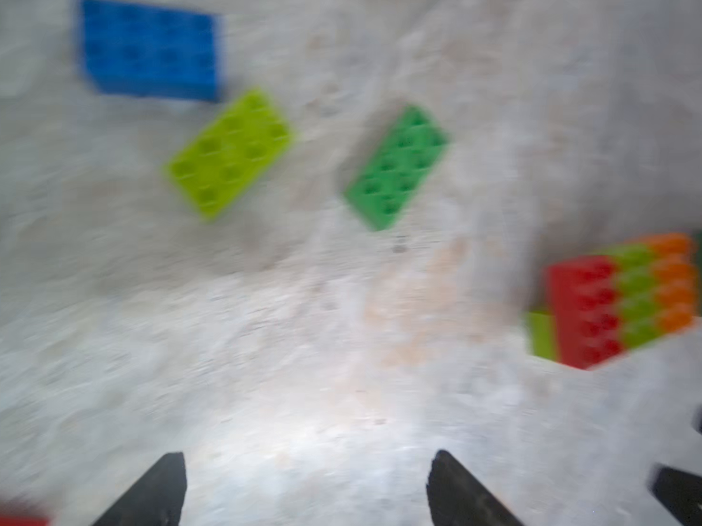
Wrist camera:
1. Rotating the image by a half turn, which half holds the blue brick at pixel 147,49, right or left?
right
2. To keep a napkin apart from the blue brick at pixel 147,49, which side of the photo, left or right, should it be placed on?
right
